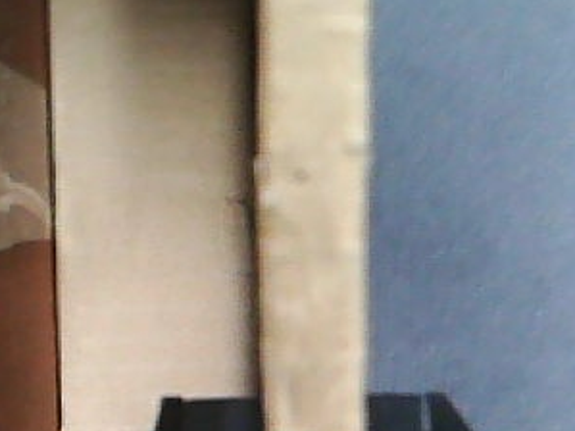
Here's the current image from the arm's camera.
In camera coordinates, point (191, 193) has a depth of 25.9 centimeters.
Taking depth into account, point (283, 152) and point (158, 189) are 18.3 centimeters apart.
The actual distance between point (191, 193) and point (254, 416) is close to 16.2 centimeters.
